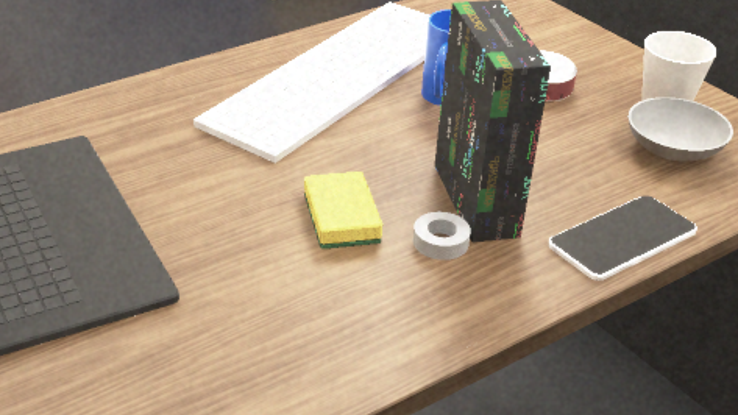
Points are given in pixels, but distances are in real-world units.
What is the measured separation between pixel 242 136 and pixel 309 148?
83 mm

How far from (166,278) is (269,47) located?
52.9 centimetres

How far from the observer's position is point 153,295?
1007 millimetres

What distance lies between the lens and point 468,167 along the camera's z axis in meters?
1.108

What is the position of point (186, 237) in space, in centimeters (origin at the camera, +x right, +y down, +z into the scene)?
(-19.6, 3.3, 110.3)

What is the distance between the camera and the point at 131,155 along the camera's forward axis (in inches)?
48.25

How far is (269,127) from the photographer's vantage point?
4.131ft

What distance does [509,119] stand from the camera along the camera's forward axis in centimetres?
103.5

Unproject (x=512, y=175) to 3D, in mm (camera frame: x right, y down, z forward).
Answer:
(148, -33, 1078)

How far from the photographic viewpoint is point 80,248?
1059mm

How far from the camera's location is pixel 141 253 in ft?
3.472

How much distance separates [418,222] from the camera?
111.5 centimetres

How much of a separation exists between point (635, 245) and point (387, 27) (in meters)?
0.542

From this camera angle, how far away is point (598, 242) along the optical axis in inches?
44.09

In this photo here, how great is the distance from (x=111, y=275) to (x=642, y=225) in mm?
572

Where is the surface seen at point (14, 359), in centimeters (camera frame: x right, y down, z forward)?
(-32.9, 14.1, 94.2)
